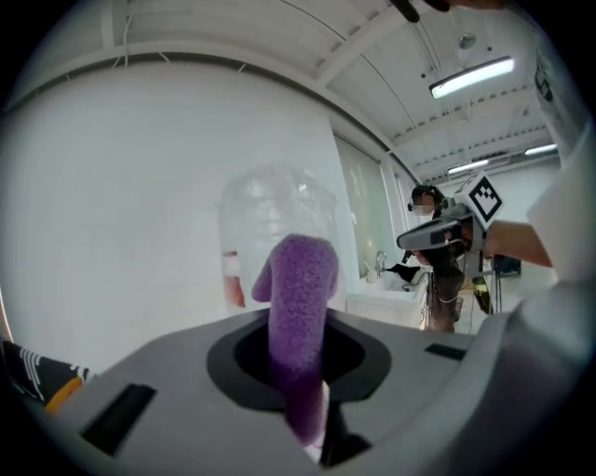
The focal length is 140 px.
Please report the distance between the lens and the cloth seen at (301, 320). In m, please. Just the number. 0.064
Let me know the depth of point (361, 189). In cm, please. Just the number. 163.8
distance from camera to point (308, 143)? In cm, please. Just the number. 98.2
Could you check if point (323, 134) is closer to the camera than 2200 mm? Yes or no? yes
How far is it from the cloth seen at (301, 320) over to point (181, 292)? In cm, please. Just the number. 65.8
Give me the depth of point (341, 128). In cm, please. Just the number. 149.7
